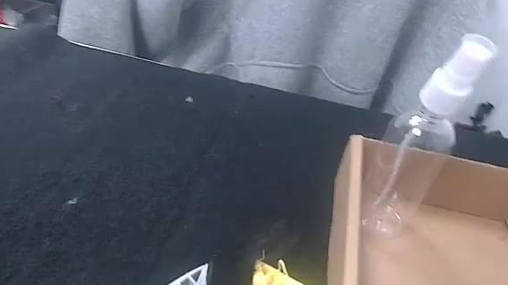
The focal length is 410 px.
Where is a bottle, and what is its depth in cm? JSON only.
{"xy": [402, 173], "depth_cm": 27.4}
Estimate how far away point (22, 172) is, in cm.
30.4
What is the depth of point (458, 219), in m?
0.33
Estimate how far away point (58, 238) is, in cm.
26.7
